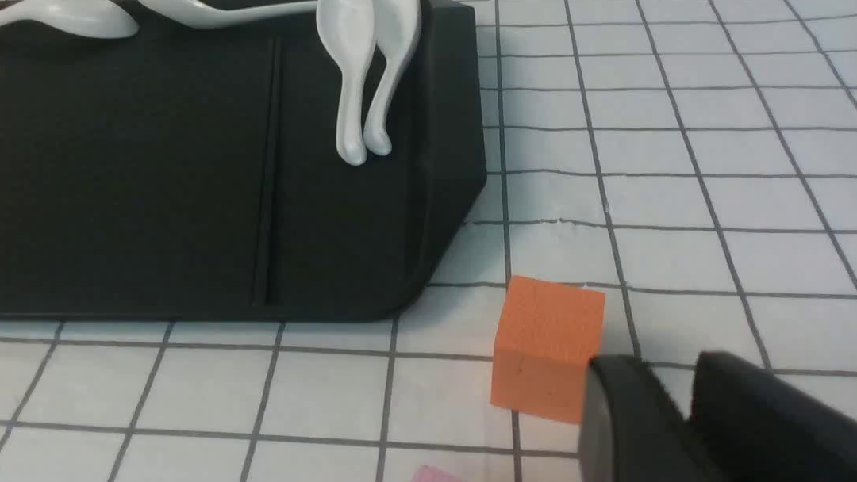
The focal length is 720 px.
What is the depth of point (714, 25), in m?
0.441
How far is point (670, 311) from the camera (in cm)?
28.2
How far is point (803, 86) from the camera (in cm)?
38.9
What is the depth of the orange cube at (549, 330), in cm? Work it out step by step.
True size ≈ 4.7 cm
Edge pixels: (531, 416), (560, 283)
Size in the image = √((560 − 531)² + (416 − 283)²) = 136 px
Distance = focal length × true size / size in the image = 720 × 4.7 / 136 = 24.9 cm
